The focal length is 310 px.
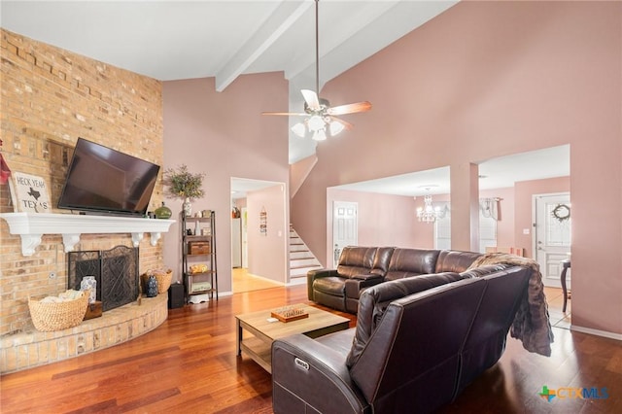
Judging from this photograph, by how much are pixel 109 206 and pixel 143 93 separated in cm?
196

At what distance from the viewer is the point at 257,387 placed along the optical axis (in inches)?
98.4

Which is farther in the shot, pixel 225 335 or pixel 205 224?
pixel 205 224

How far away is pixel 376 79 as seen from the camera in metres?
6.47

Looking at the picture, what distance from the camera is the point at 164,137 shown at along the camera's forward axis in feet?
16.8

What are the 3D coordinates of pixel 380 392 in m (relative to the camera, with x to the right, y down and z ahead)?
(0.35, 0.92, 1.55)

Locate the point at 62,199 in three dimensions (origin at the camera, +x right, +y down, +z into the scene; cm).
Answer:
(-256, -8, 322)

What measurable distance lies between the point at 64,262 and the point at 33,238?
20.4 inches

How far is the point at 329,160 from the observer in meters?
7.82

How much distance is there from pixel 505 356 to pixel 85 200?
4.66 meters

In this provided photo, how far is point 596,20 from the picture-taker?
368 cm

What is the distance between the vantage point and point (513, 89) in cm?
443

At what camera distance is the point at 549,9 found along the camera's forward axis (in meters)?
4.05

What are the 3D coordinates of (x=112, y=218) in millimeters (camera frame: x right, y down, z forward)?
(-2361, 133, 3707)

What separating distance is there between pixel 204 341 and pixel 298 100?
6.05 meters

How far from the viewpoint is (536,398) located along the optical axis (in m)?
2.31

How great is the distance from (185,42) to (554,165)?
19.7 feet

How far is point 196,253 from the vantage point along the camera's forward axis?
5250 millimetres

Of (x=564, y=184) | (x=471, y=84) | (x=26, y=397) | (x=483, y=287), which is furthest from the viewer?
(x=564, y=184)

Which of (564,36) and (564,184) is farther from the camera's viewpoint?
(564,184)

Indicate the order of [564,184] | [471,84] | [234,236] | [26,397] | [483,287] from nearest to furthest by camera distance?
1. [483,287]
2. [26,397]
3. [471,84]
4. [564,184]
5. [234,236]

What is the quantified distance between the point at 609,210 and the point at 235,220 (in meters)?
8.12
